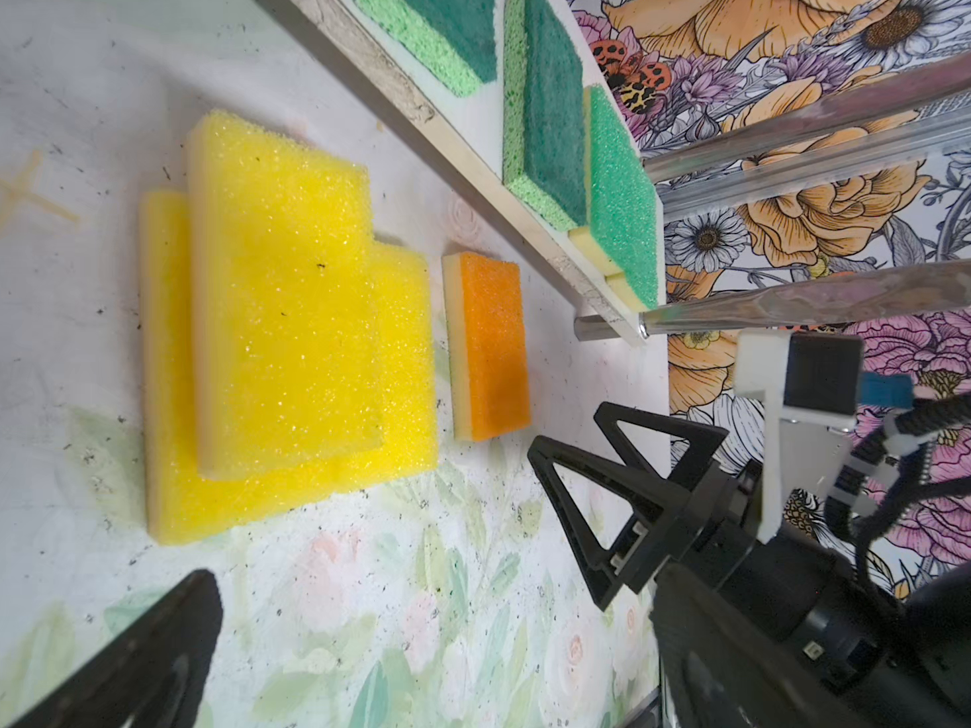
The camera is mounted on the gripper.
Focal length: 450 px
Would you be wrong to say the yellow sponge at column 281, row 209 is in neither the centre nor the left of the picture?
[A] no
[B] yes
B
If the robot kept only the right half of the image, would the yellow sponge at column 281, row 209 still be visible?
[A] no
[B] yes
A
Suppose a sound pulse were emitted from the camera. Which would it hit sooner, the yellow sponge at column 281, row 209 or the orange foam sponge at column 480, row 280?
[A] the yellow sponge
[B] the orange foam sponge
A
With only the camera's flash lighting them and equally reflective surfaces, which should I tell someone will look brighter, the yellow sponge at column 281, row 209 or the orange foam sponge at column 480, row 280?
[A] the orange foam sponge
[B] the yellow sponge
B
